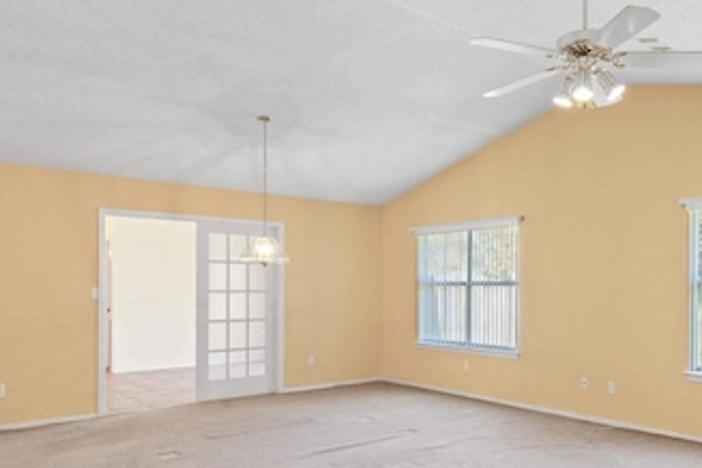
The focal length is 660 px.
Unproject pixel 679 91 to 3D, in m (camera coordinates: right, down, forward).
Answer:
(2.80, -1.22, 5.31)

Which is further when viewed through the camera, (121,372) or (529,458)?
(121,372)

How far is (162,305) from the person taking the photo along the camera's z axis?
11051mm

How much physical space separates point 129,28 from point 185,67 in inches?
24.2

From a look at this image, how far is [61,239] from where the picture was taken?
6.84m

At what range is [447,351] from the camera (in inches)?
305

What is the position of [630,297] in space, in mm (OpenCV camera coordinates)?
(2524, 571, 5631)

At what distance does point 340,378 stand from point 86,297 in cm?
310

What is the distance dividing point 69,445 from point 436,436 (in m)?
3.00

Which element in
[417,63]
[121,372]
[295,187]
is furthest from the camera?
[121,372]

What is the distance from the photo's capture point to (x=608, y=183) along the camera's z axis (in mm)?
5885

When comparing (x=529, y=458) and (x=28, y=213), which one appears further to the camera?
(x=28, y=213)

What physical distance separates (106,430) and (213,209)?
8.48 feet

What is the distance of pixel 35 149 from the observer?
6373 mm

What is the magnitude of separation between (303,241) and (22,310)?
9.78ft

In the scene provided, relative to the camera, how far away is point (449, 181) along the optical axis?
7.81 metres

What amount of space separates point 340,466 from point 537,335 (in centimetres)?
272

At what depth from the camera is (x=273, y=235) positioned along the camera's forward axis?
812cm

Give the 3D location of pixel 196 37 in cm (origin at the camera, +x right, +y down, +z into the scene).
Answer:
(-98, -129, 468)

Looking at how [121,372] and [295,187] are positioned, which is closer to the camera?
[295,187]

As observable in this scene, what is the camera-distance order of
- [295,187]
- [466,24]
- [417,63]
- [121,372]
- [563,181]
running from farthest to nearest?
1. [121,372]
2. [295,187]
3. [563,181]
4. [417,63]
5. [466,24]

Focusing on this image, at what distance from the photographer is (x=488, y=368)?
716cm

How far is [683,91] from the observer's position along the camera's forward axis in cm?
527
